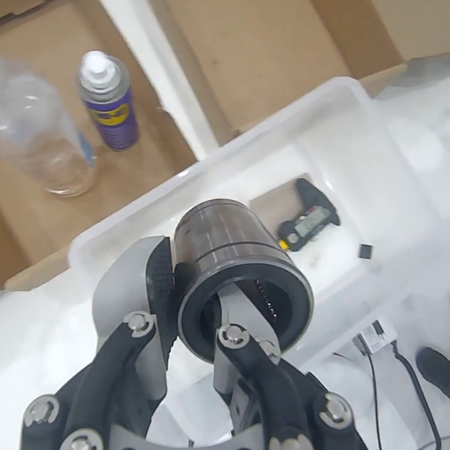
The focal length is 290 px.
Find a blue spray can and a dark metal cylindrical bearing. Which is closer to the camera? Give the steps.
Blue spray can: pixel (109, 104), depth: about 23.5 cm
Dark metal cylindrical bearing: pixel (228, 249), depth: about 11.8 cm
Depths: 11.8 < 23.5
Closer: dark metal cylindrical bearing
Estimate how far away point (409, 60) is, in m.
0.287
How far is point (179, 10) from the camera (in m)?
0.337
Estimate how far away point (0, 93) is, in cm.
15.9
